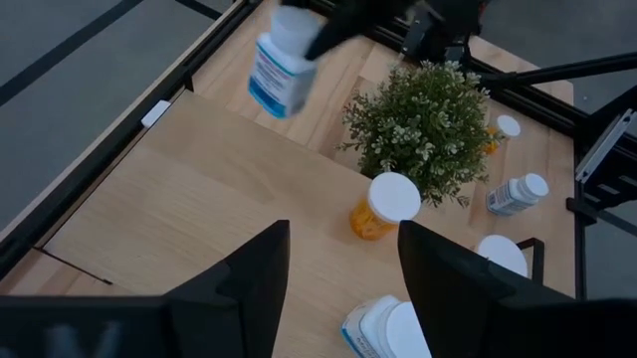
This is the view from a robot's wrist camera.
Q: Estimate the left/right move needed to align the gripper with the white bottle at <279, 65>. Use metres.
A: left 0.044 m
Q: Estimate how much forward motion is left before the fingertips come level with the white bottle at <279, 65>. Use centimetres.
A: ~17.6 cm
